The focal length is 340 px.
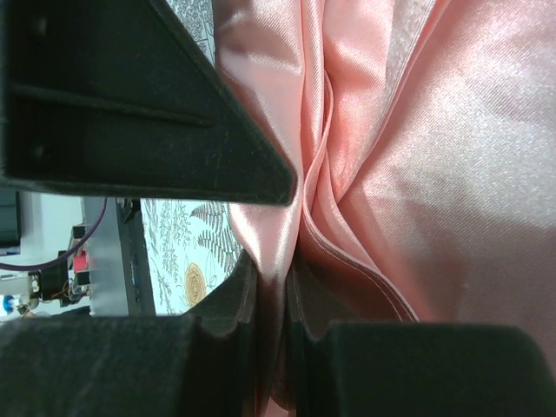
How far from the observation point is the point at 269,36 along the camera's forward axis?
4.62 inches

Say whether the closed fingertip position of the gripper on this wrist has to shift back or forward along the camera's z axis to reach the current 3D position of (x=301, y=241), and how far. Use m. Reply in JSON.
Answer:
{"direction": "back", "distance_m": 0.026}

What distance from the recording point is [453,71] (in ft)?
0.31

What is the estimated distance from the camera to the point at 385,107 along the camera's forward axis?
0.11 metres

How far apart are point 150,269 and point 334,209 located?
0.28 m

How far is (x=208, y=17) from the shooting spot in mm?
216

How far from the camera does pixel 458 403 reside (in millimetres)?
29

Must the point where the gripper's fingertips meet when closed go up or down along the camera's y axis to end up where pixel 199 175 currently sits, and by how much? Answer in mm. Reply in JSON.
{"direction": "up", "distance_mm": 30}

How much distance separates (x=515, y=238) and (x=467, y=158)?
0.080ft

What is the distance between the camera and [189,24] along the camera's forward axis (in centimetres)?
24.0

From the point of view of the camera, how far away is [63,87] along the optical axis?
0.09m

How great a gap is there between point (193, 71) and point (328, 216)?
0.211 feet

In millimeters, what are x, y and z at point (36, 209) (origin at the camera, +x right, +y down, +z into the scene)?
(-1417, -15, 1975)

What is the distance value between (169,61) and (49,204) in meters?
2.34

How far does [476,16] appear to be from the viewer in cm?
8.9

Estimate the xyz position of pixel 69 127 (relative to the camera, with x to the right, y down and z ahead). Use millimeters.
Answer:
(-55, -22, 89)

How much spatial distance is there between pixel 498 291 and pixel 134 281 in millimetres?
400

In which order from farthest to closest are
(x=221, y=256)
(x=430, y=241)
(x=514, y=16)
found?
(x=221, y=256), (x=430, y=241), (x=514, y=16)

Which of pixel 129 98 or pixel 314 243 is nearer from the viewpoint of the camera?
pixel 129 98

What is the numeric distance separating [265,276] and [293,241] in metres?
0.02

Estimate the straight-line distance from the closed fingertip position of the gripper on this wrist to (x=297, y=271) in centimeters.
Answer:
3.8

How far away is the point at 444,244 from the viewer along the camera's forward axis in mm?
101

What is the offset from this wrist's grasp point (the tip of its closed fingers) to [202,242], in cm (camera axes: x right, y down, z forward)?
(-5.1, 0.2, 8.9)

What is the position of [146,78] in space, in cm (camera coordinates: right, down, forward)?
(-3.6, -3.6, 9.1)

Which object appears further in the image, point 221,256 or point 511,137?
point 221,256

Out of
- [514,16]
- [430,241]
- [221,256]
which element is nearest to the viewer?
[514,16]

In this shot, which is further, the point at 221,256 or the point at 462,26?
the point at 221,256
